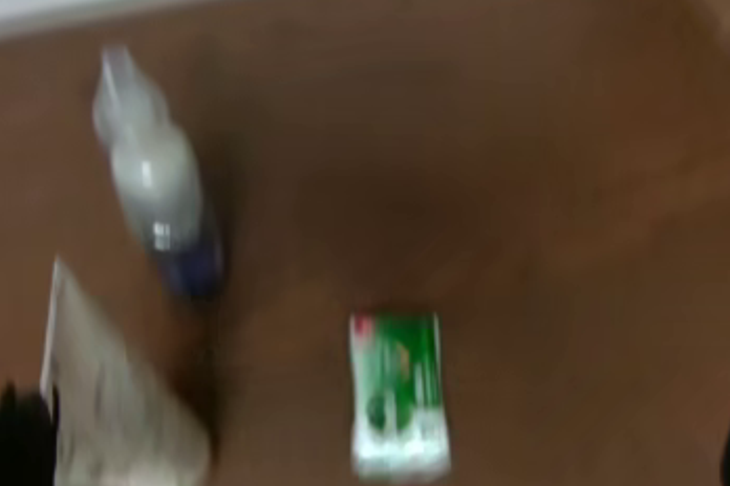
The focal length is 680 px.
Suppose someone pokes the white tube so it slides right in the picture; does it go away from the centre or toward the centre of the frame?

toward the centre

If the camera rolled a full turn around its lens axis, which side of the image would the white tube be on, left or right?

left

